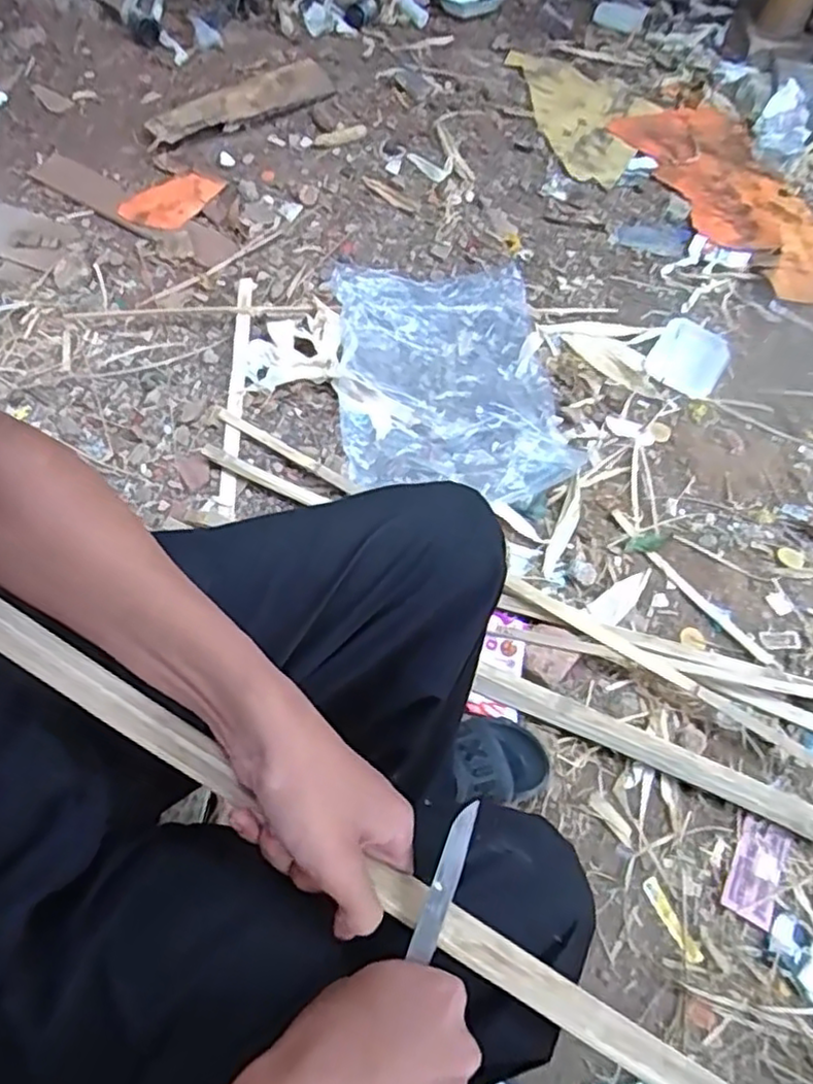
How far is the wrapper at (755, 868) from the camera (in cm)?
82.6
